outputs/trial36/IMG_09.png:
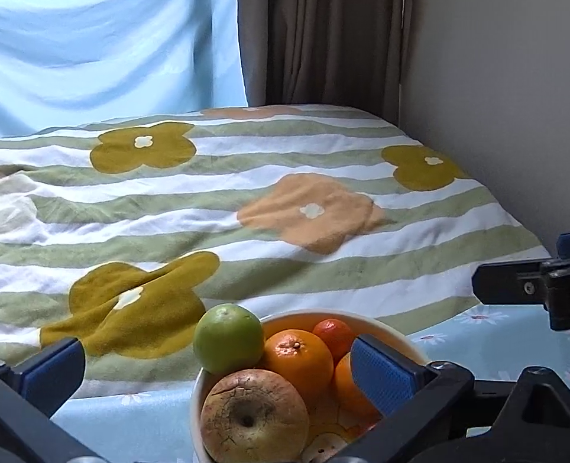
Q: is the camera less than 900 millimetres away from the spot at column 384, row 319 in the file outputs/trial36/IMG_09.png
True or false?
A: True.
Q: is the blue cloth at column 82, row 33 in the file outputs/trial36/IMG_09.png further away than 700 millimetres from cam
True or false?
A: True.
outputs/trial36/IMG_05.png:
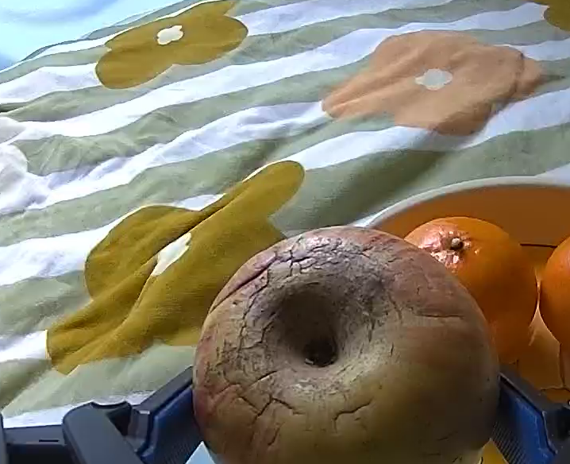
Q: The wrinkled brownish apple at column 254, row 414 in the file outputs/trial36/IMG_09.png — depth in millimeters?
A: 260 millimetres.
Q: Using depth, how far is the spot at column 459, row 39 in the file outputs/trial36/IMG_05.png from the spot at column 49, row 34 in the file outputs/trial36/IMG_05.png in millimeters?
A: 1014 millimetres.
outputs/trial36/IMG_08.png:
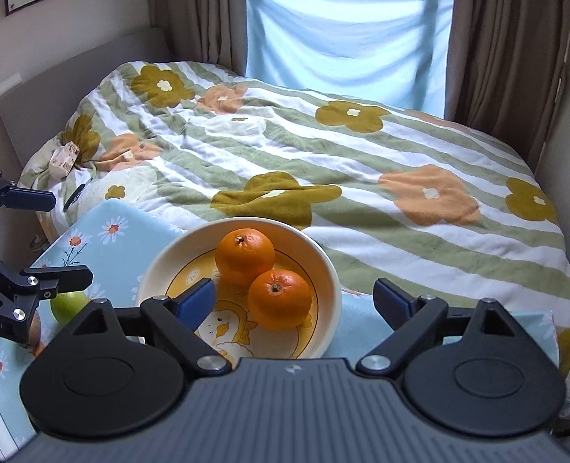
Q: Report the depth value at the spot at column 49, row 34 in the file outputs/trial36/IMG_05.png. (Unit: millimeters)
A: 1327 millimetres.
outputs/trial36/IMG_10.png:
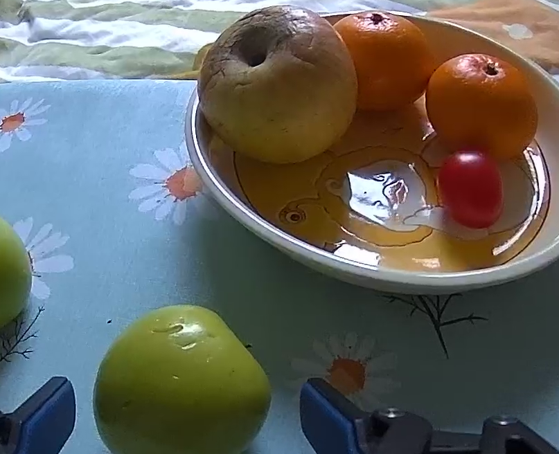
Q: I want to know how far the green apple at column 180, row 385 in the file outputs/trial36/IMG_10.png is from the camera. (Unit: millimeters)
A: 121 millimetres.
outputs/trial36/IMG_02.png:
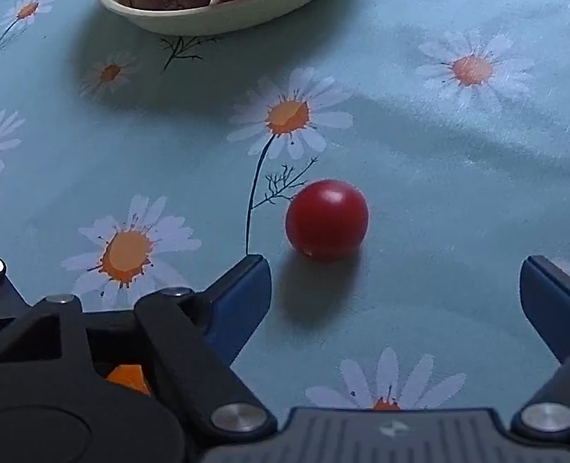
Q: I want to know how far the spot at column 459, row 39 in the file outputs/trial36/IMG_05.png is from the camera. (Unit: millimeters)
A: 789 millimetres.
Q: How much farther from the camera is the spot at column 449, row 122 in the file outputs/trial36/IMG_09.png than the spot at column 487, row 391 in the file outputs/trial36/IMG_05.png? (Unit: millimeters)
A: 1186 millimetres.
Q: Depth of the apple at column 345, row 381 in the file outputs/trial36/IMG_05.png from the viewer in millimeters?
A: 107 millimetres.
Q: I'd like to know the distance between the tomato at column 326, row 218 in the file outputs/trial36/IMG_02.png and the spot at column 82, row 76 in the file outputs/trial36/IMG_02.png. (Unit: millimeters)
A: 212 millimetres.
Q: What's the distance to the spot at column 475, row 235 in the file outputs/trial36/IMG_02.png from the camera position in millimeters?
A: 204 millimetres.
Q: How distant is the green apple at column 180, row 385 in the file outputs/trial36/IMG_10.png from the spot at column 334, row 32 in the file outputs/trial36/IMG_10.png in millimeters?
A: 163 millimetres.
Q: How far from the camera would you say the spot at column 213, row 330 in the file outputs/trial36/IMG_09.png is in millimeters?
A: 303 millimetres.
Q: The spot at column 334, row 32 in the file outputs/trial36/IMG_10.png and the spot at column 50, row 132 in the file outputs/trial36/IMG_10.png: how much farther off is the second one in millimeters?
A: 81 millimetres.
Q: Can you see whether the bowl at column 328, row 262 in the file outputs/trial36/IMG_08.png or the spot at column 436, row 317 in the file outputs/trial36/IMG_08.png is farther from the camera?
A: The bowl at column 328, row 262 in the file outputs/trial36/IMG_08.png.
